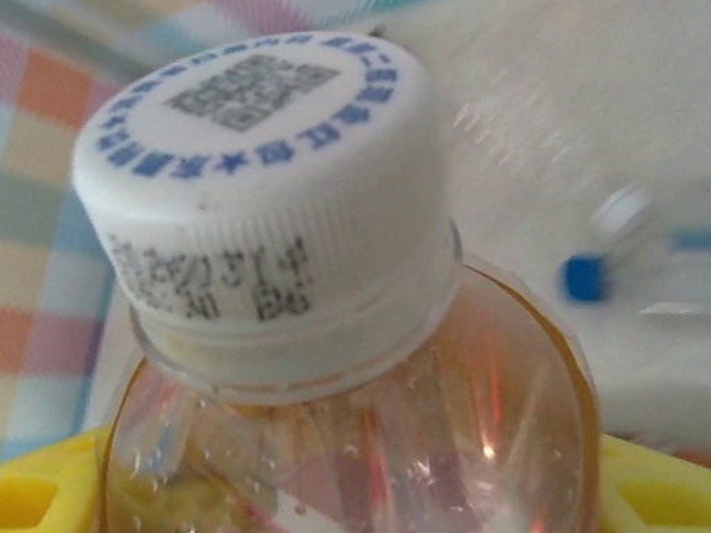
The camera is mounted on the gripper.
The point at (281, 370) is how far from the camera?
Roughly 7 centimeters.
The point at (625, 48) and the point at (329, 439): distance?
I get 41 centimeters.
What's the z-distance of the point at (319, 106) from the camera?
Looks like 6 centimeters.
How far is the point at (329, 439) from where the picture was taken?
The depth is 7 centimeters.
